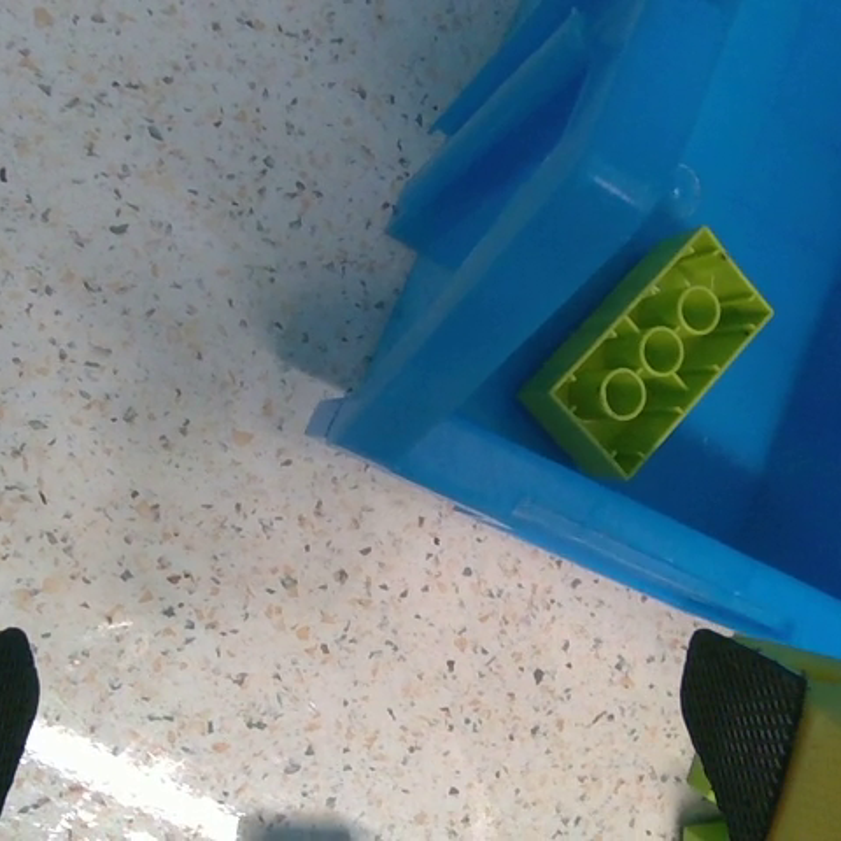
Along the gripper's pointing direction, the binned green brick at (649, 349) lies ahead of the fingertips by 104 mm.
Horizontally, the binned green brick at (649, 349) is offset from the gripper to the right.
